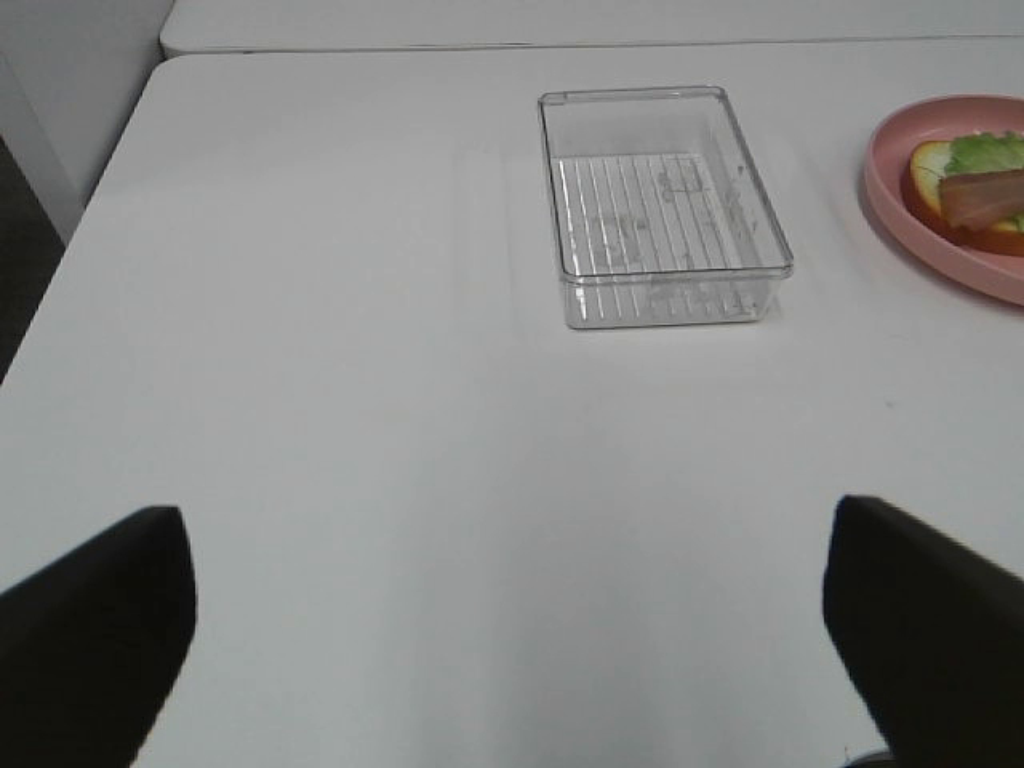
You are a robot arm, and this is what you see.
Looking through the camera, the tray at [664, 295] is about 46.5 centimetres away.
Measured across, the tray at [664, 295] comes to 14.0 centimetres.
